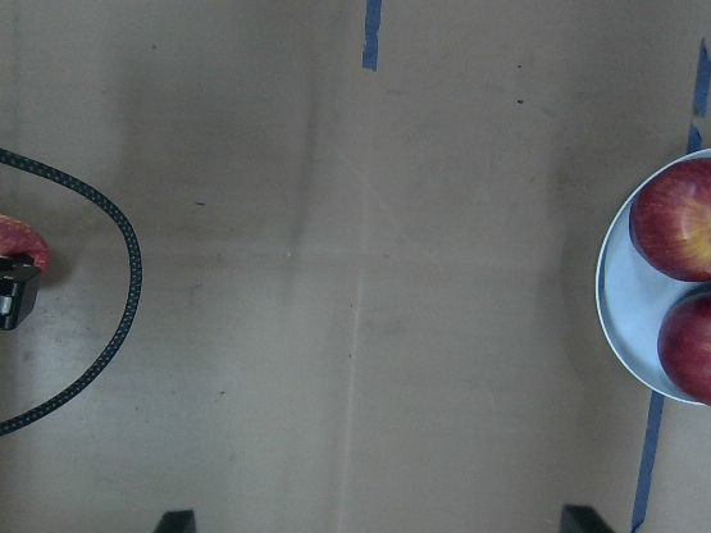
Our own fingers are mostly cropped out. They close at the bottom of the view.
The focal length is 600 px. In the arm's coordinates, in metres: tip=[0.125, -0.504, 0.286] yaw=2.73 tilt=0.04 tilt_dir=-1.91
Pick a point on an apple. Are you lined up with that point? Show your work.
Apple: at (684, 210)
Where the gripper would land: (351, 360)
Offset right in the picture ≈ 0.203 m
Offset up in the picture ≈ 0.100 m
Picture right, in the arm's axes = (cos(yaw), sin(yaw)) = (cos(2.73), sin(2.73)) = (-0.916, 0.400)
Picture up, in the arm's axes = (-sin(yaw), cos(yaw)) = (-0.400, -0.916)
Move = offset right × picture right + offset up × picture up = 0.203 × (-0.916, 0.400) + 0.100 × (-0.400, -0.916) = (-0.226, -0.010) m
New position = tip + move = (0.125, -0.504) + (-0.226, -0.010) = (-0.101, -0.514) m
Length of the move = √((-0.226)² + (-0.010)²) = 0.226 m
Lined up (within 0.02 m)? 0.226 ≥ 0.02, so no
